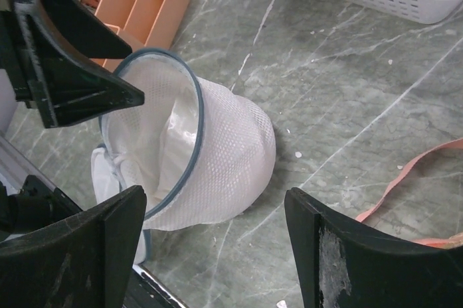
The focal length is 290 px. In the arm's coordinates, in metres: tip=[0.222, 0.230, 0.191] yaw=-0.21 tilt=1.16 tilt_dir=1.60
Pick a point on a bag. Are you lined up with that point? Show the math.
Bag: pixel (217, 152)
Spot straight below the gripper: (301, 210)
Offset right in the picture ≈ -0.036 m
Offset up in the picture ≈ 0.041 m
Picture right, in the arm's axes = (cos(yaw), sin(yaw)) = (cos(-0.21), sin(-0.21)) = (0.978, -0.208)
Picture up, in the arm's axes = (-sin(yaw), cos(yaw)) = (0.208, 0.978)
Move = offset right × picture right + offset up × picture up = -0.036 × (0.978, -0.208) + 0.041 × (0.208, 0.978) = (-0.027, 0.048) m
Goal = tip + move = (0.222, 0.230) + (-0.027, 0.048) = (0.195, 0.278) m
Length of the move = √((-0.027)² + 0.048²) = 0.055 m
Lined up (within 0.02 m)? 0.055 ≥ 0.02, so no
